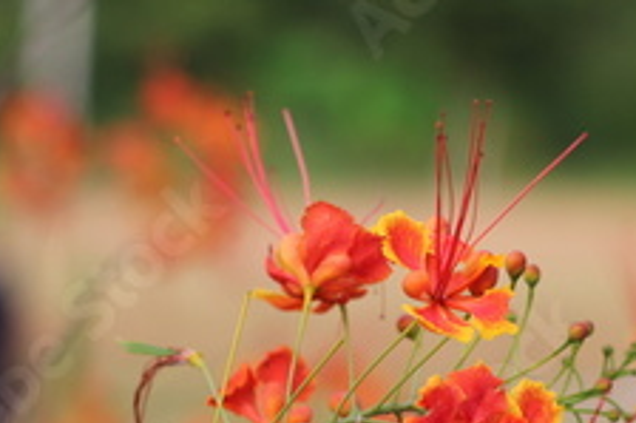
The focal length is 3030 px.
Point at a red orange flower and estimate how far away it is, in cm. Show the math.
Pixel: (455, 251)
Endpoints: (450, 336), (478, 112)
Size in the image = √((478 - 450)² + (336 - 112)²) = 226 px
Real size ≈ 5.9 cm
Distance = focal length · real size / size in the image = 3030 · 5.9 / 226 = 79.1 cm
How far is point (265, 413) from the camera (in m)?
0.817
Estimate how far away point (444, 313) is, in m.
0.784
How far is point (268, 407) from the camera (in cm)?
81.7
